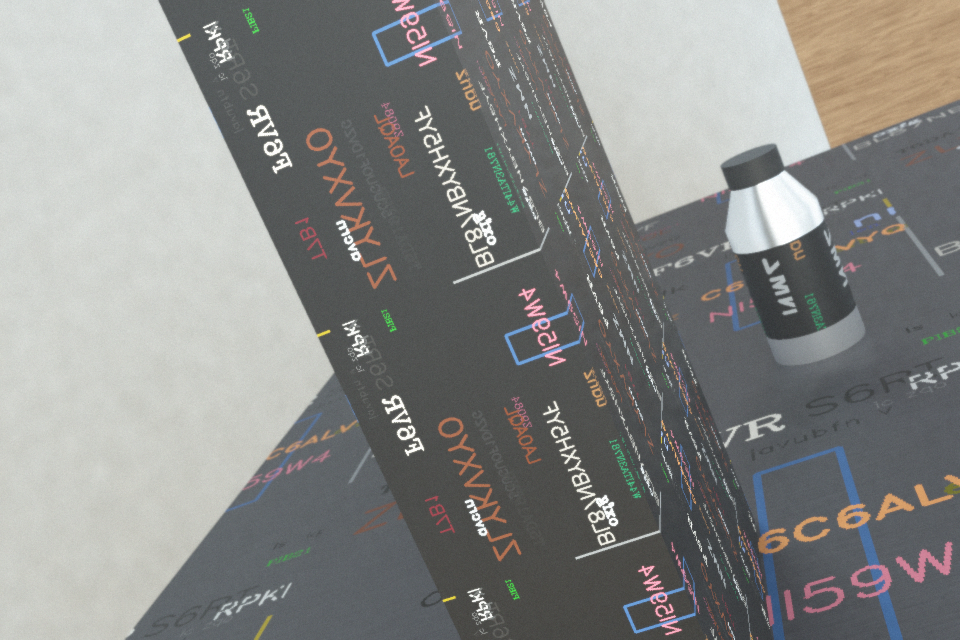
<question>Depth reading at the bottle at pixel (788, 260), in mm? No need to be exact. Leave out the unit.</question>
<answer>630</answer>
<question>Tell me how far into the scene the surface at (4, 247) sits, measured from the camera. Answer in mm. No need to be exact. Leave out the unit.</question>
<answer>2857</answer>
<question>how far away is the surface at (590, 503) from the camera in this shot
Answer in mm. No need to be exact. Leave out the unit.</question>
<answer>294</answer>
<question>How far off is the surface at (455, 348) from whoever took this picture, in mm? No need to be exact. Leave out the unit.</question>
<answer>287</answer>
<question>What's the depth of the surface at (747, 228) in this frame, in mm? No need to be exact. Leave out the unit.</question>
<answer>634</answer>
<question>Determine whether the surface at (307, 433) or the surface at (751, 362) is closer to the camera.</question>
<answer>surface at (751, 362)</answer>
<question>I need the actual distance from the bottle at pixel (788, 260) to the surface at (455, 348), not the on-screen one. Answer in mm. No need to be exact. Leave out the unit.</question>
<answer>381</answer>
<question>Let me check the distance from the surface at (747, 228) to the surface at (4, 247). Answer in mm. No need to be exact. Leave out the unit.</question>
<answer>2536</answer>
